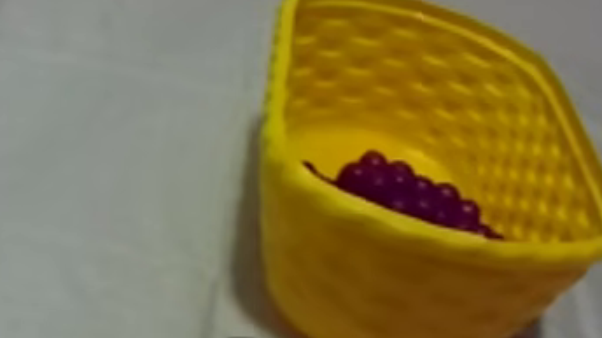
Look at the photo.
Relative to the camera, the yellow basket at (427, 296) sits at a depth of 28cm.
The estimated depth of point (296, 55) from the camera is 41cm.
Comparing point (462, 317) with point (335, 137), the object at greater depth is point (335, 137).
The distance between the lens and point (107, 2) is 54cm.
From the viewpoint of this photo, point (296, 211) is 27cm away.
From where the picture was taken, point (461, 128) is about 46cm away.
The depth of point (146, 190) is 39cm.
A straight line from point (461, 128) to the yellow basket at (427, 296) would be 20cm long.
